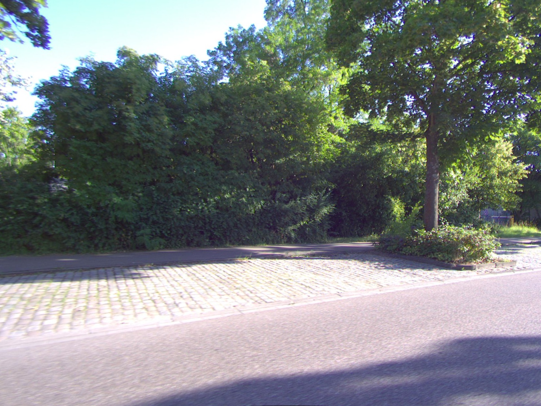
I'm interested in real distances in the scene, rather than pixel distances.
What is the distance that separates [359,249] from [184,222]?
252 inches

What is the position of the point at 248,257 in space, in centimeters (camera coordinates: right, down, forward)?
(-66, 157, 1006)

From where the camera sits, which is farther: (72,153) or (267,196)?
(267,196)

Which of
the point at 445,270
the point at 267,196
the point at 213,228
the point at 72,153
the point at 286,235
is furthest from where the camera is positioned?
the point at 267,196

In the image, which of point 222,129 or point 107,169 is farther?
point 222,129

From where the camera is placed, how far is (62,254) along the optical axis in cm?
994

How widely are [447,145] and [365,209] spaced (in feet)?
24.8

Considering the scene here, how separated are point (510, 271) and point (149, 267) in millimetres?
9692

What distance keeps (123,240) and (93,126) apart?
353cm

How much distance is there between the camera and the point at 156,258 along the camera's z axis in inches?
369

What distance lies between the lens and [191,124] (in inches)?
472

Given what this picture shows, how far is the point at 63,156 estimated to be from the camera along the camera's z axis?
1044 cm

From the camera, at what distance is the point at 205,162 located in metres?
12.5

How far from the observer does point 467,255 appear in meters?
9.39

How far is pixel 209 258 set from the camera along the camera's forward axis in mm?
9700

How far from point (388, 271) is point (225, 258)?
4.59m

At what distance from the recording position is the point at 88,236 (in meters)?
10.9

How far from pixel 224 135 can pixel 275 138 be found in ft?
6.41

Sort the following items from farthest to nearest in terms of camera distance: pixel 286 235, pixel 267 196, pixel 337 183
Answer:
pixel 337 183 > pixel 267 196 > pixel 286 235

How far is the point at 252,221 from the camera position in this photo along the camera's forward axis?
42.8ft

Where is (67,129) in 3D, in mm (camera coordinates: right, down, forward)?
(-6140, -2141, 10513)

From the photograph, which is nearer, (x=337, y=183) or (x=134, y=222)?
(x=134, y=222)

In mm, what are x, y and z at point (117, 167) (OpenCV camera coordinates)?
(-4805, -1061, 10853)
